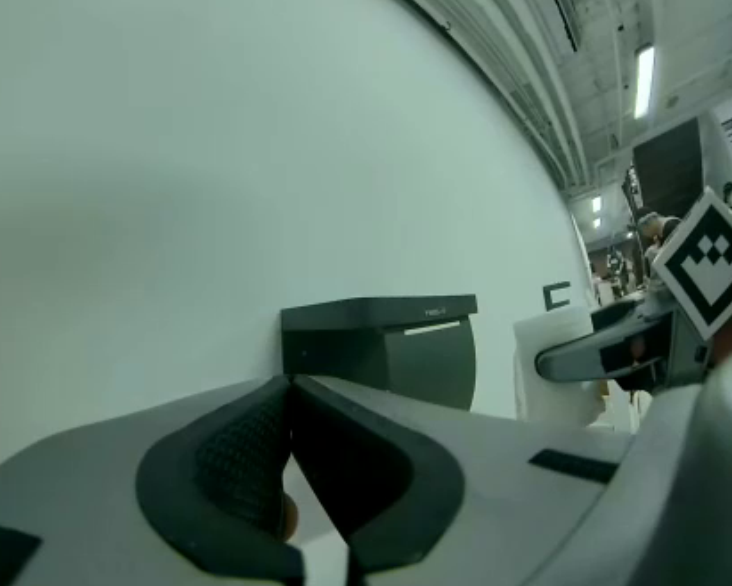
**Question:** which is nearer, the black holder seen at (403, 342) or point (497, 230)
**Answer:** The black holder seen at (403, 342)

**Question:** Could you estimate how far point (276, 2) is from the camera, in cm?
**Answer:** 30.9 centimeters

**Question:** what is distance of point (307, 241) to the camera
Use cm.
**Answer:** 27.1 centimeters

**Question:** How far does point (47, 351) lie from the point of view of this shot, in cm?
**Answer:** 10.1 centimeters

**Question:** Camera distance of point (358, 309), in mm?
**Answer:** 178 millimeters

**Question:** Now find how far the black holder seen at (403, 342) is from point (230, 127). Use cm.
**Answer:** 26.3 centimeters

